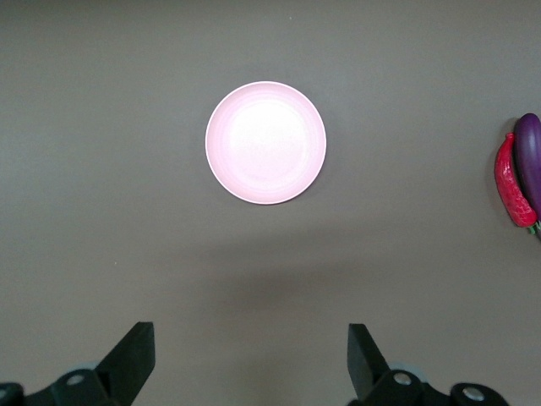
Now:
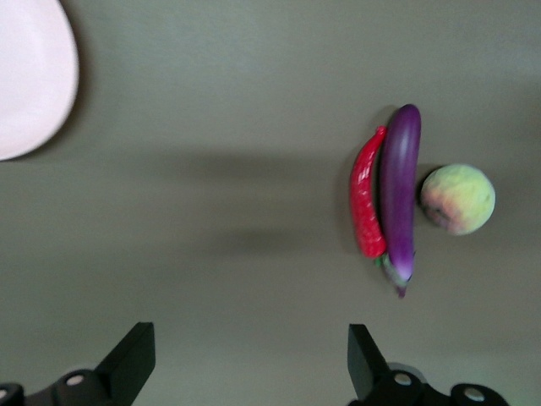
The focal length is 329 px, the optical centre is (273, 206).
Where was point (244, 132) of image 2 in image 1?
[416, 157]
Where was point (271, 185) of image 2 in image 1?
[440, 188]
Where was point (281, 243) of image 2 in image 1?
[453, 227]
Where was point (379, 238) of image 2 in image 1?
[529, 210]
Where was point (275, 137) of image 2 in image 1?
[436, 156]
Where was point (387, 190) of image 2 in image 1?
[527, 174]
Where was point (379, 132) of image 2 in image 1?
[509, 137]
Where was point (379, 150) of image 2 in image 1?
[512, 148]
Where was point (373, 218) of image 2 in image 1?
[521, 196]
